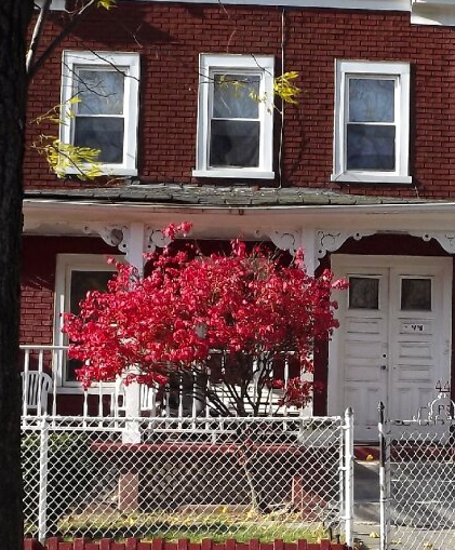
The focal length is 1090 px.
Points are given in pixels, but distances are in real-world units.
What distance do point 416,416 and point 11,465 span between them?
9005 millimetres

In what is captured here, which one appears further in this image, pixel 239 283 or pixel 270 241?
pixel 270 241

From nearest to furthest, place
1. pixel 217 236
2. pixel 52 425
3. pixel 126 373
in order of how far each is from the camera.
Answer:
1. pixel 52 425
2. pixel 126 373
3. pixel 217 236

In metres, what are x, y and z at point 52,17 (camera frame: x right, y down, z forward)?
(-2.47, -3.63, 15.23)

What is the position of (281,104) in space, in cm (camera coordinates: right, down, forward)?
(75, -236, 1490)

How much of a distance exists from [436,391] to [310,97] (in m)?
4.38

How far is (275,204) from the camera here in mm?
13627

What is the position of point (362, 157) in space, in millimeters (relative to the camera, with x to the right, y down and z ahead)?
(1881, -1640, 15026)

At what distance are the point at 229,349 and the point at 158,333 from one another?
73cm

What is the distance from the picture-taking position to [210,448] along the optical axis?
35.2 feet

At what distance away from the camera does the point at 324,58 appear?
15.0 m

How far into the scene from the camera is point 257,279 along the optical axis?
36.4 feet

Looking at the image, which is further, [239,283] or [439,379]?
[439,379]

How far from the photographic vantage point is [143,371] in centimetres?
1096

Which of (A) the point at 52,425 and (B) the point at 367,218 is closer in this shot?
(A) the point at 52,425

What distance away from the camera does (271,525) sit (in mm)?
10333

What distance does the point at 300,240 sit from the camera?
13.8m

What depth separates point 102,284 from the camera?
603 inches

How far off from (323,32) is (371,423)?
17.8 feet

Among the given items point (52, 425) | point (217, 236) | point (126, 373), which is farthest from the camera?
point (217, 236)

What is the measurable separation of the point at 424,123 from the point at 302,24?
220 centimetres

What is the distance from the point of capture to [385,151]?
49.3 ft

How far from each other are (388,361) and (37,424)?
18.7 ft
